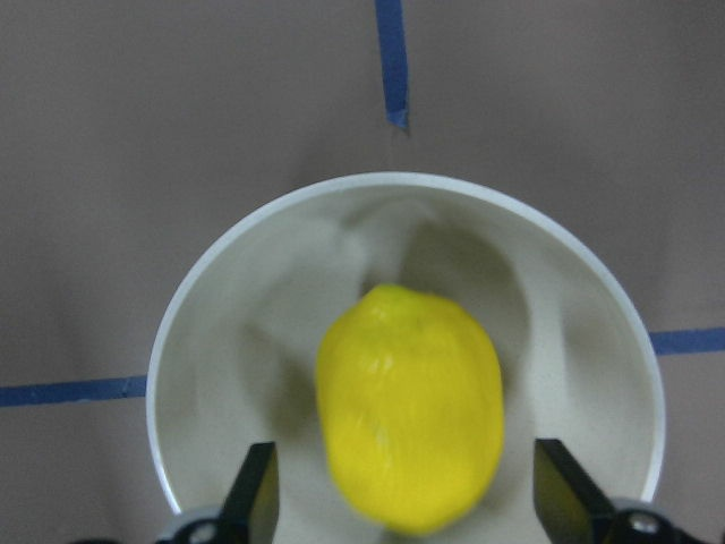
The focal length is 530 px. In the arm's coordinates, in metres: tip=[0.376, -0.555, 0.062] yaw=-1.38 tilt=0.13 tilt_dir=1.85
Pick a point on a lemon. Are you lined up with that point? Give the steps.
Lemon: at (410, 408)
Going straight down, the gripper lands at: (404, 450)
Gap right in the image ≈ 0.002 m
Gap up in the image ≈ 0.014 m
Image right, in the arm's axes = (cos(yaw), sin(yaw)) = (cos(-1.38), sin(-1.38)) = (0.190, -0.982)
Image up, in the arm's axes = (-sin(yaw), cos(yaw)) = (0.982, 0.190)
Move = gap right · image right + gap up · image up = 0.002 · (0.190, -0.982) + 0.014 · (0.982, 0.190) = (0.014, 0.001) m
New position = tip + move = (0.376, -0.555) + (0.014, 0.001) = (0.390, -0.554) m
Length of the move = √(0.014² + 0.001²) = 0.014 m
Lined up (within 0.02 m)? 0.014 < 0.02, so yes
